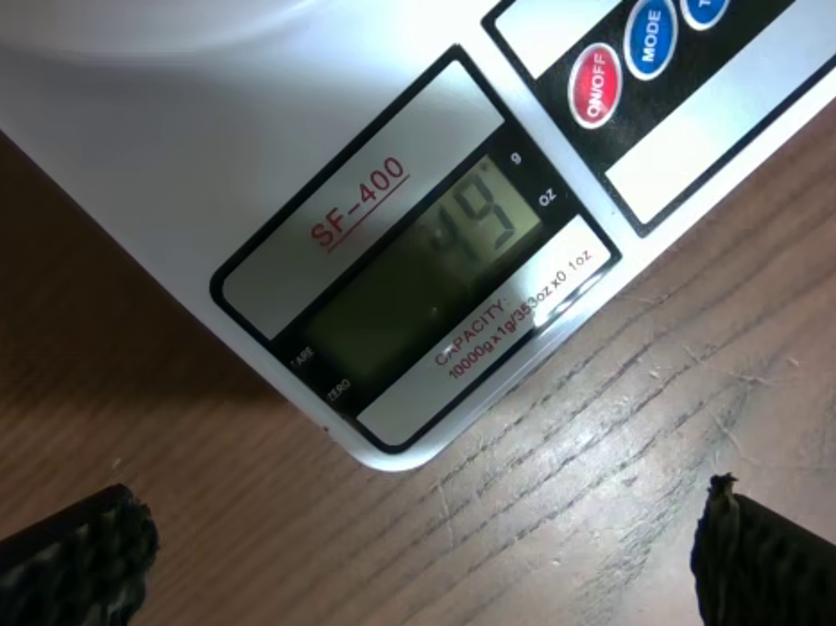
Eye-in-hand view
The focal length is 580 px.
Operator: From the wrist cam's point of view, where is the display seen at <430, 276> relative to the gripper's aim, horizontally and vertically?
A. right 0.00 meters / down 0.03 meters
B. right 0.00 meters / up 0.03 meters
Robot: B
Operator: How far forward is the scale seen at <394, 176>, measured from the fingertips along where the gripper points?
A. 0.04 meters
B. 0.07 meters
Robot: A
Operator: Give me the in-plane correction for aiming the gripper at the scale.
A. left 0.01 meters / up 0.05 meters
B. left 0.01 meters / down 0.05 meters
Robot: A
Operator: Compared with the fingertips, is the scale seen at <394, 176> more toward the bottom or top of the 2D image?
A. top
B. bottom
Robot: A
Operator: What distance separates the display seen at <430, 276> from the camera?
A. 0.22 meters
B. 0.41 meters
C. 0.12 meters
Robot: C
